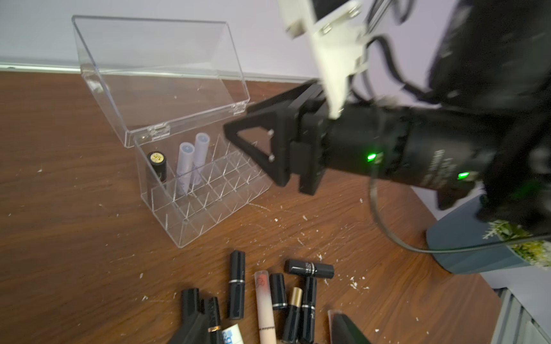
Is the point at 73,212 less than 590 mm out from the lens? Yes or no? yes
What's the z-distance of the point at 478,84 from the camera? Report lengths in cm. Its depth is about 12.9 cm.
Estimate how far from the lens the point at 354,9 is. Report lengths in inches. The camera is 6.0 in from the point at 354,9.
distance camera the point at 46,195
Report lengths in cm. Roughly 23.6 cm.
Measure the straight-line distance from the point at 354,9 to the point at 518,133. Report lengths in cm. I'd say 12.1 cm.
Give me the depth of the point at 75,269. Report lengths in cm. Approximately 20.7 cm.
